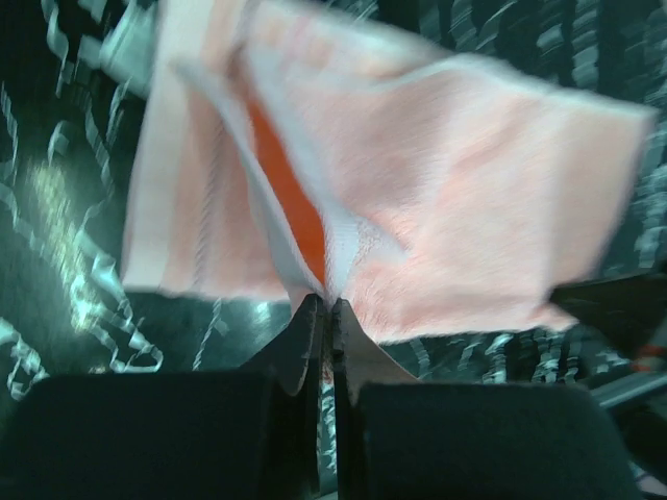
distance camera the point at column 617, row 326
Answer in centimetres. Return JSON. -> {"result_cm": 29}
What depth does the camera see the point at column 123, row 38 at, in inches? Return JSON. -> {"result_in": 8}
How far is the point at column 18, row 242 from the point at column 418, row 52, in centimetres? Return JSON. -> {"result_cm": 25}
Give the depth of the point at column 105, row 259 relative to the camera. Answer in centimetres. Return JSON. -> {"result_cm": 22}
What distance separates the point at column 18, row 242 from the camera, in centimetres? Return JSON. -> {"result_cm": 20}
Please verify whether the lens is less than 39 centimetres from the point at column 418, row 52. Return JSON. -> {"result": true}
